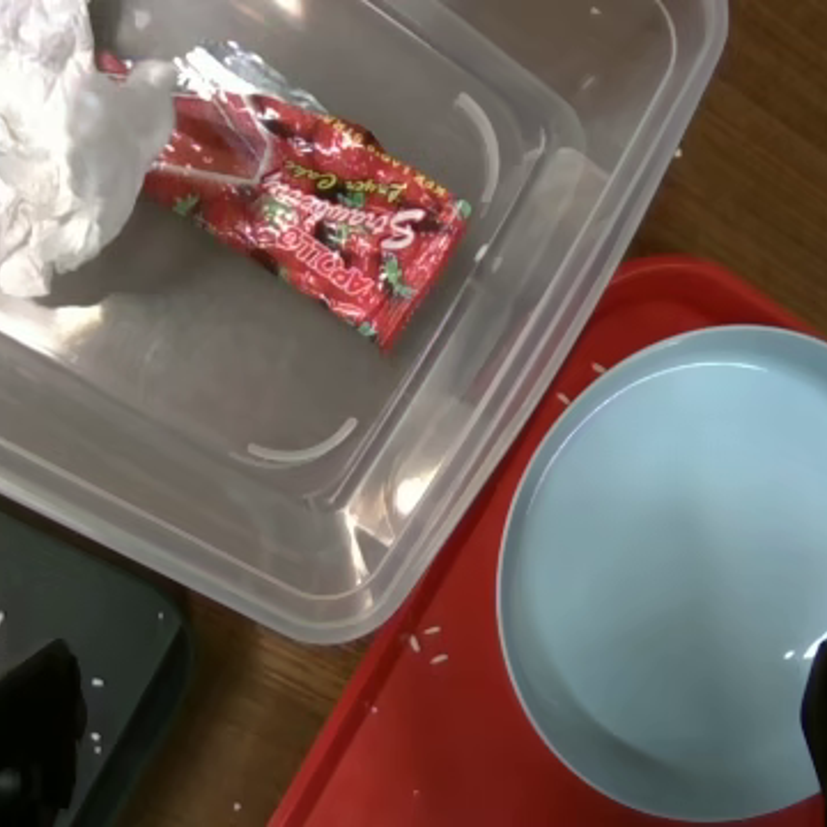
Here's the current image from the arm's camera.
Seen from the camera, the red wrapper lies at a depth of 233 millimetres.
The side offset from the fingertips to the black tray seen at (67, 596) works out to 129 millimetres left.
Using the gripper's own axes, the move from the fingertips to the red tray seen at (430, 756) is 7 millimetres left, 164 millimetres down and 122 millimetres forward.
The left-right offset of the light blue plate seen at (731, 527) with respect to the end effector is 111 millimetres right.
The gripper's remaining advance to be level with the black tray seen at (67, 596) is 128 millimetres.
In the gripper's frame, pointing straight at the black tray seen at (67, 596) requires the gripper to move down.
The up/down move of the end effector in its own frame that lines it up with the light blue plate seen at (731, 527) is 96 millimetres down.
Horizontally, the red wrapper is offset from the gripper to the left.
